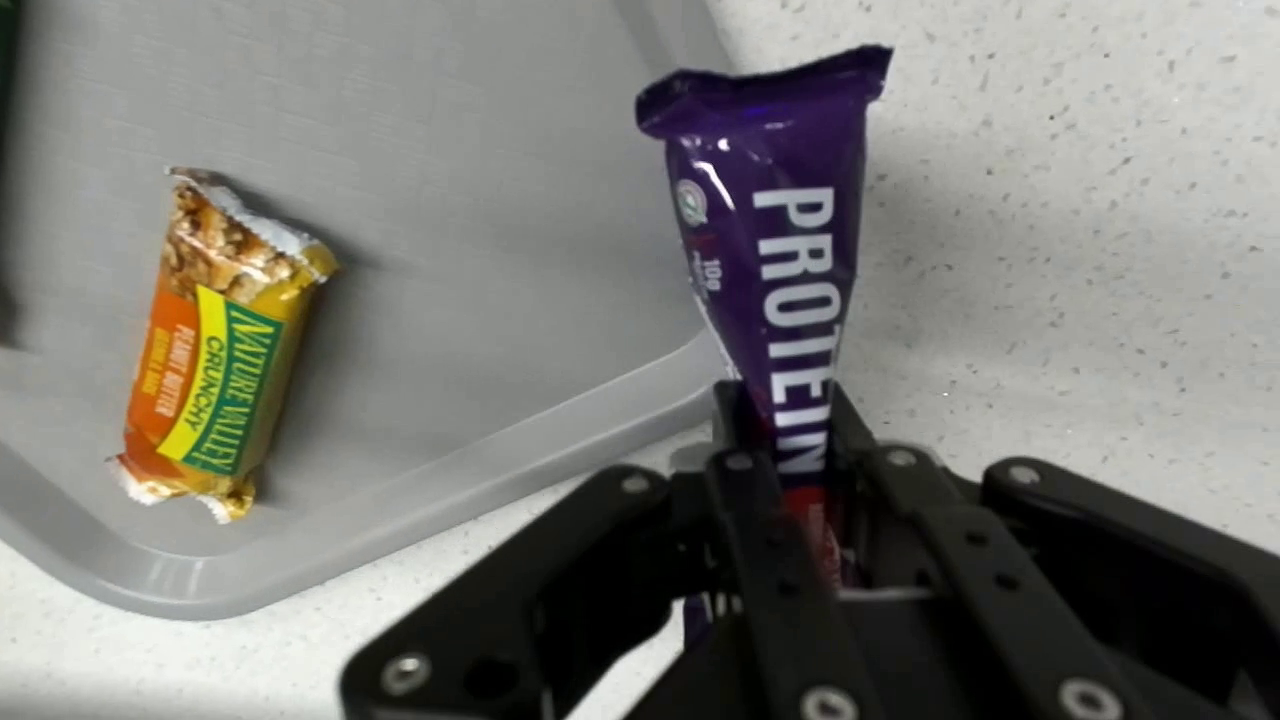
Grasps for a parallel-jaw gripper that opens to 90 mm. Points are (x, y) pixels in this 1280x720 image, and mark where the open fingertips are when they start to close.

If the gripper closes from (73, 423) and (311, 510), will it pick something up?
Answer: No

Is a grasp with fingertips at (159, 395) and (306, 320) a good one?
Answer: No

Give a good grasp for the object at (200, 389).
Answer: [[128, 318], [326, 397]]

